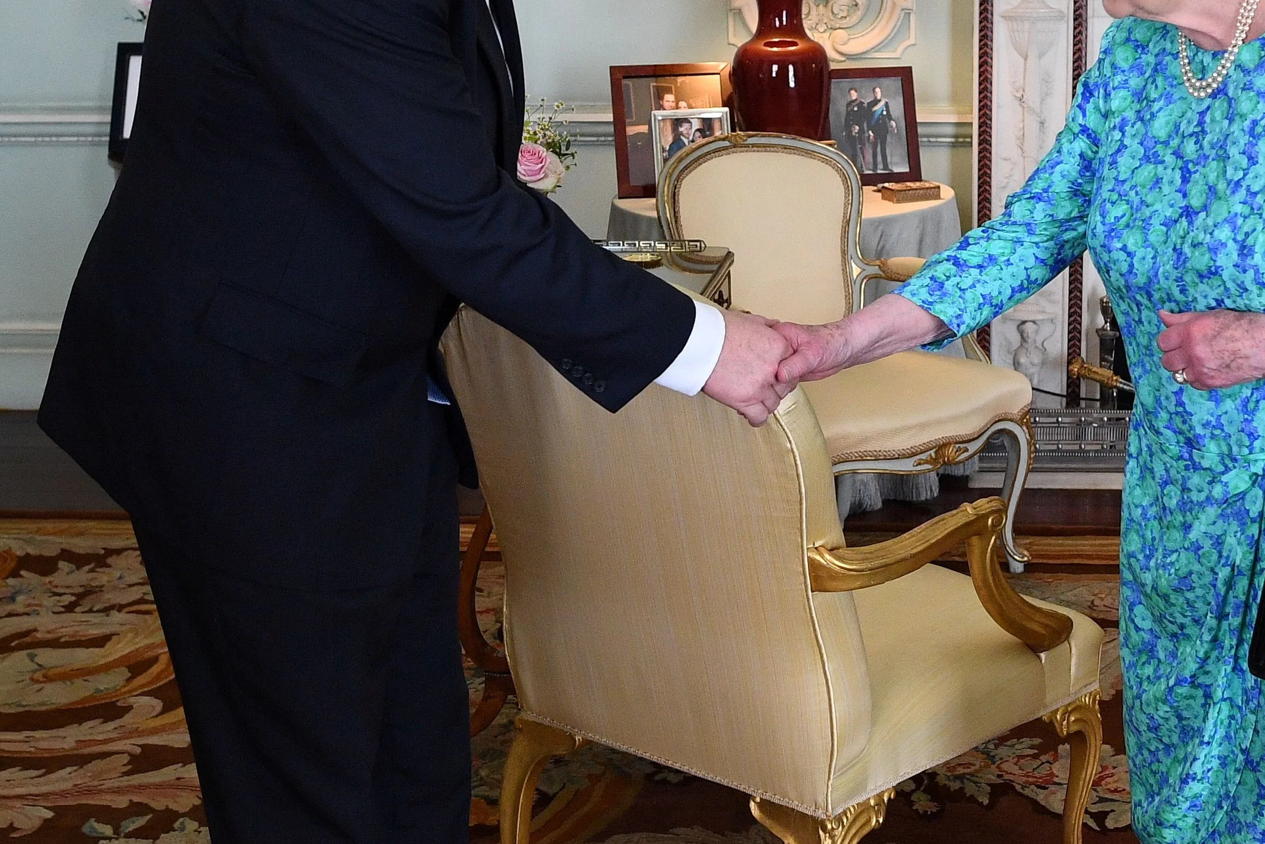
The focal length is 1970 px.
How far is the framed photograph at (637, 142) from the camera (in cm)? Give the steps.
Edge pixels: (651, 64), (651, 197)
Physical size ≈ 32.9 cm
Size in pixels = 197 − 64 = 133 px
Distance = focal length × physical size ÷ size in pixels = 1970 × 32.9 ÷ 133 = 487.3 cm
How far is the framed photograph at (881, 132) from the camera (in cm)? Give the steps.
Edge pixels: (875, 67), (875, 184)
Physical size ≈ 30.1 cm
Size in pixels = 184 − 67 = 117 px
Distance = focal length × physical size ÷ size in pixels = 1970 × 30.1 ÷ 117 = 506.8 cm
